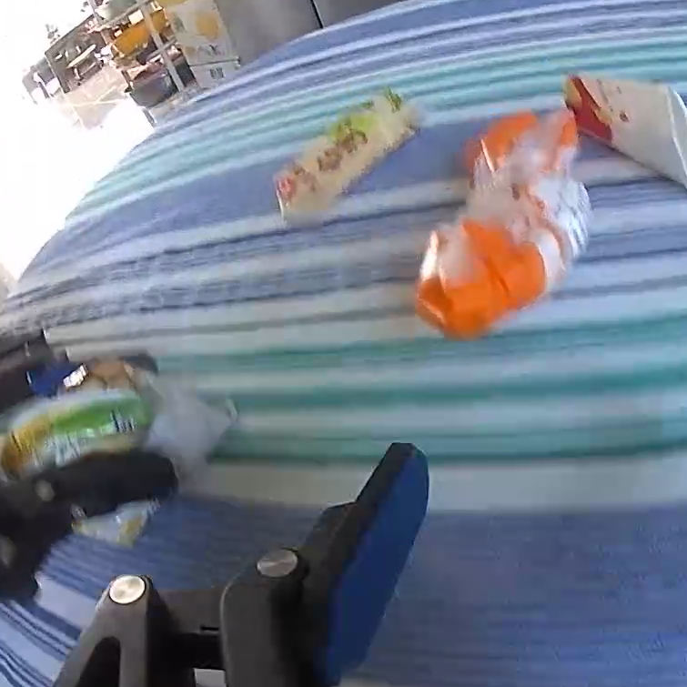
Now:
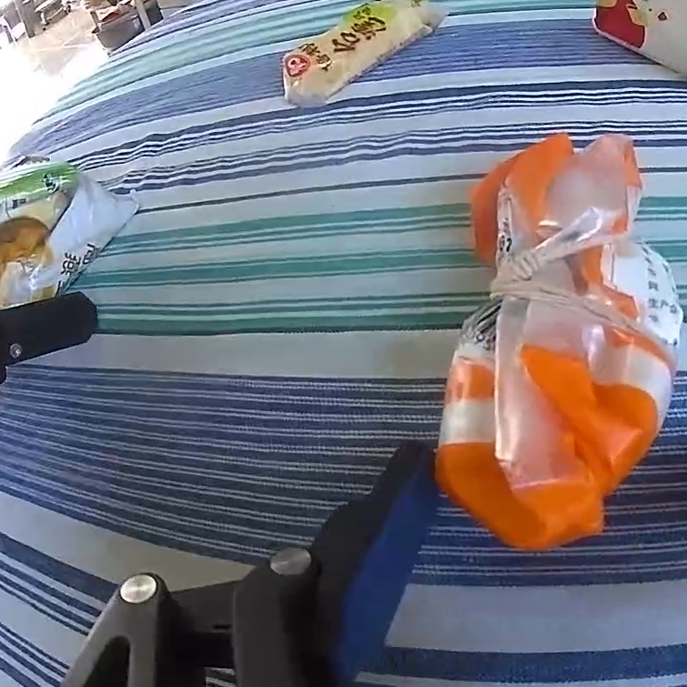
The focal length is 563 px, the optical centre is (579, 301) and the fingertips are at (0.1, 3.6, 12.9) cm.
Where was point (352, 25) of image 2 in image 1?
[335, 141]
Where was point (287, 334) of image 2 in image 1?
[293, 464]
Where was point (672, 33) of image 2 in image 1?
[635, 133]
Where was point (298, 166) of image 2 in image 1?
[294, 293]
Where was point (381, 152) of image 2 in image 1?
[368, 280]
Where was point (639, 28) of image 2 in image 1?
[605, 127]
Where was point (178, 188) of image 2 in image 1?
[192, 311]
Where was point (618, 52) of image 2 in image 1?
[592, 147]
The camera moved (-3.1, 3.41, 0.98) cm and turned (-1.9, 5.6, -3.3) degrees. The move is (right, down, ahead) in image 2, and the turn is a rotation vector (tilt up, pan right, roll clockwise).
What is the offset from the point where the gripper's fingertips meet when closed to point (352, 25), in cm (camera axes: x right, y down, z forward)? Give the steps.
Match in image 1: (335, 141)
Lens distortion: too large to triangulate
Estimated depth ≈ 21.8 cm
Right of the camera ≈ -10.3 cm
Down from the camera ≈ -12.5 cm
Offset = (right, down, depth) - fingertips = (-10.3, -12.5, 21.8) - (0.1, 3.6, 12.9) = (-10.4, -16.1, 8.9) cm
Is that point where the fingertips would close? no
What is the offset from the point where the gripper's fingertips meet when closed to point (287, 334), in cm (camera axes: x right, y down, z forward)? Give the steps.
Match in image 1: (293, 464)
Lens distortion: too large to triangulate
Estimated depth ≈ 14.5 cm
Right of the camera ≈ -8.4 cm
Down from the camera ≈ 0.9 cm
Offset = (right, down, depth) - fingertips = (-8.4, 0.9, 14.5) - (0.1, 3.6, 12.9) = (-8.5, -2.7, 1.6) cm
Is that point where the fingertips would close? no
